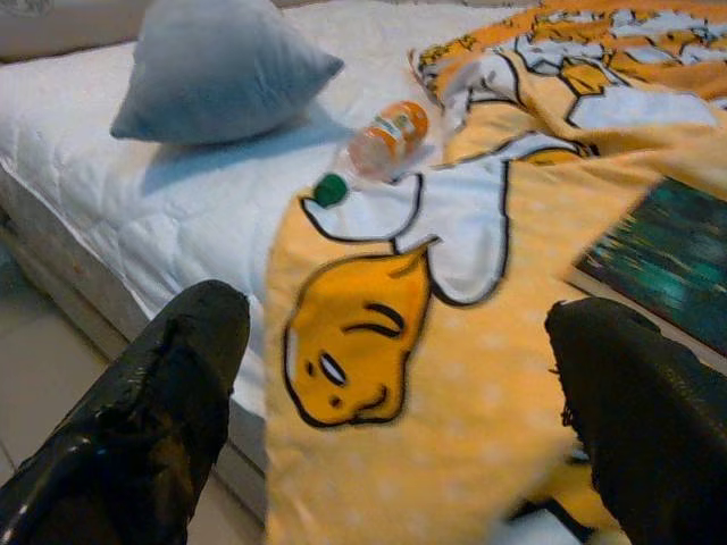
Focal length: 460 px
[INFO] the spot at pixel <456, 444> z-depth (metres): 0.23
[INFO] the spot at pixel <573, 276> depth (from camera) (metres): 0.27
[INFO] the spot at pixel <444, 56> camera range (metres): 0.68
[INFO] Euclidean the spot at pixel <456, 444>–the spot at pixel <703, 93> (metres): 0.61
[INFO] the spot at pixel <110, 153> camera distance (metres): 0.62
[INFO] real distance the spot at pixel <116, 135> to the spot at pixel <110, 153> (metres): 0.14
